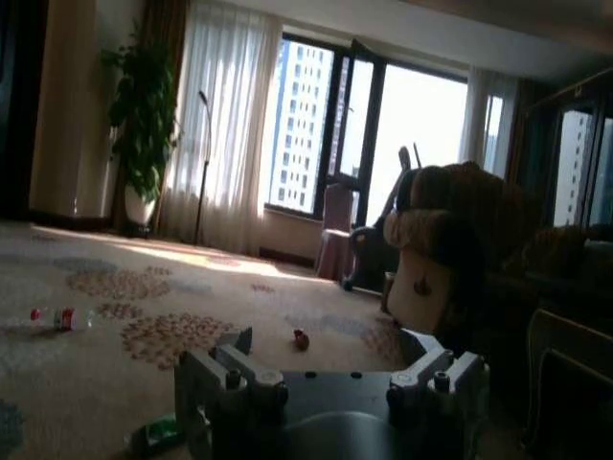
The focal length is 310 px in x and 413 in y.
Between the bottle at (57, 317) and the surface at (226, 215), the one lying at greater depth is the surface at (226, 215).
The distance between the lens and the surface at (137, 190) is 3.19 metres.
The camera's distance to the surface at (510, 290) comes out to 1.54 metres.
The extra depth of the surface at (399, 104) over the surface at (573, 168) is 1.02 metres.
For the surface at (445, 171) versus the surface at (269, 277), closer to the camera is the surface at (445, 171).
